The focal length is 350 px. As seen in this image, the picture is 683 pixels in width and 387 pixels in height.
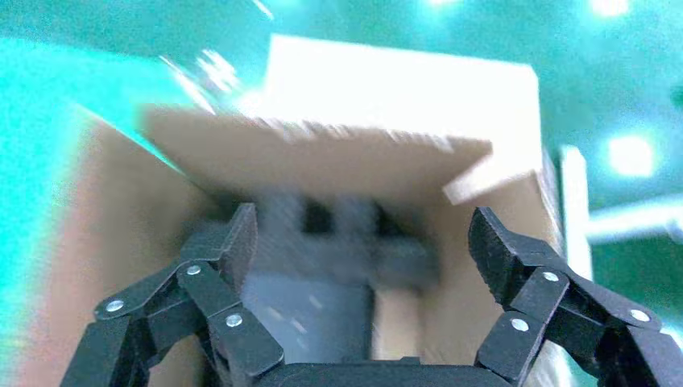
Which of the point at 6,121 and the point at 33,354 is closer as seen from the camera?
the point at 33,354

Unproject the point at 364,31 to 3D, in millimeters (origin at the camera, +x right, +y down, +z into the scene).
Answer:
(28, -224, 475)

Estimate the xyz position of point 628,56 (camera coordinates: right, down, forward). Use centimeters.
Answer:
(40.6, -20.0, 49.5)

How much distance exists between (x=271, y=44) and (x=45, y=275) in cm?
38.4

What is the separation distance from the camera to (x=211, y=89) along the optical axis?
17.85 inches

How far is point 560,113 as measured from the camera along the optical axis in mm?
478

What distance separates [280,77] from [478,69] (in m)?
0.266

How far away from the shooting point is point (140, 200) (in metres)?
0.232

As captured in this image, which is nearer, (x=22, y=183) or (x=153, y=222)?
(x=153, y=222)

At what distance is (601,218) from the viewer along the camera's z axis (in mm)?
460

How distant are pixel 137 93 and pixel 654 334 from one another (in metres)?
0.524

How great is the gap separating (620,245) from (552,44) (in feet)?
0.947

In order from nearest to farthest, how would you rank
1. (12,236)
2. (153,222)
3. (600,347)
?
(600,347), (153,222), (12,236)

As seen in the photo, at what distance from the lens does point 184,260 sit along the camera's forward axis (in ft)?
0.361

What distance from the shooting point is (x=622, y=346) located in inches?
3.38

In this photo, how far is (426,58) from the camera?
18.57 inches

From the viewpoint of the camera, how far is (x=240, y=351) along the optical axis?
0.249 ft

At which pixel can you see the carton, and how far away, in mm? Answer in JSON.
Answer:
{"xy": [338, 161], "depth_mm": 261}
